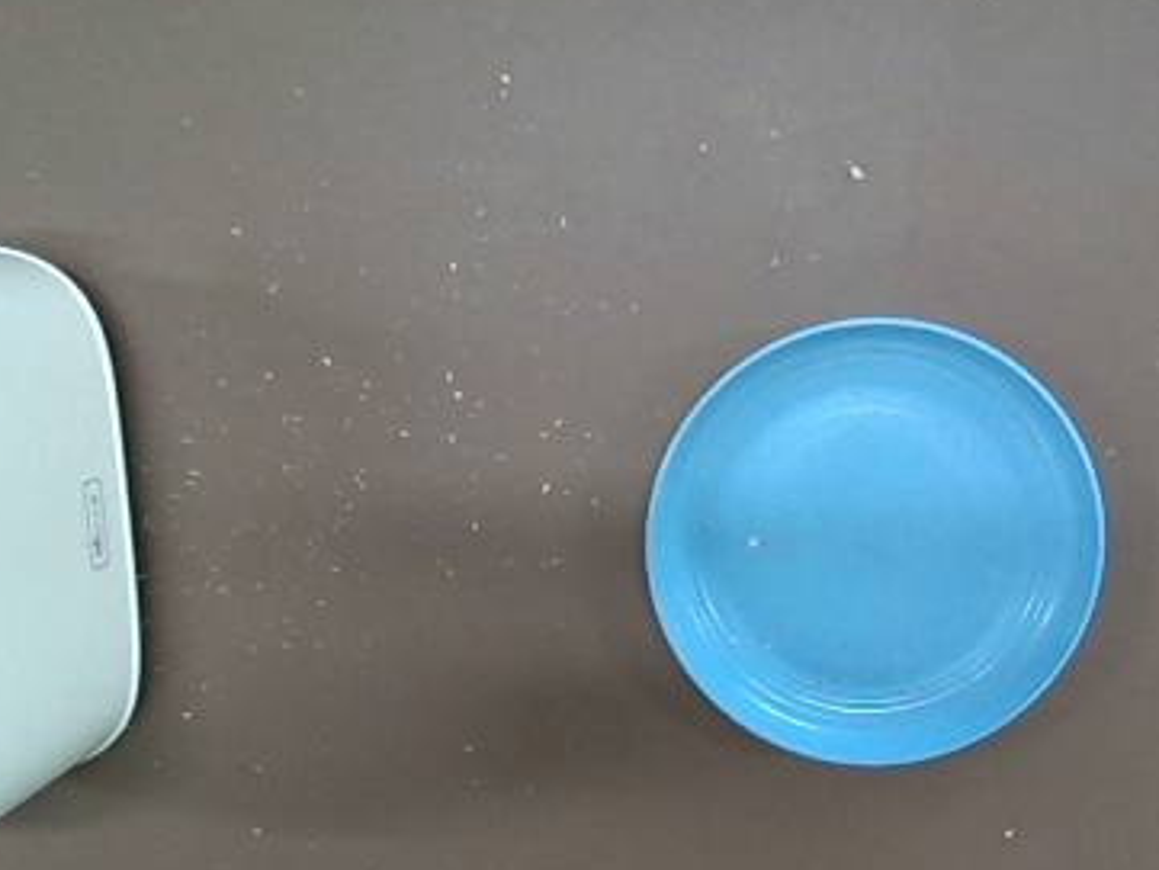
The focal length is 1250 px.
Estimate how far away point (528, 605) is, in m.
0.566
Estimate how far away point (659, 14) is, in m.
0.526
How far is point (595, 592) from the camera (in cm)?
56.6
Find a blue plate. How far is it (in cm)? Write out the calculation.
Pixel: (874, 540)
Opposite edges: (646, 542), (1106, 542)
Span in the image = 1106 − 646 = 460 px
True span ≈ 19.9 cm
Depth = focal length × true span ÷ span in the image = 1250 × 19.9 ÷ 460 = 54.1 cm
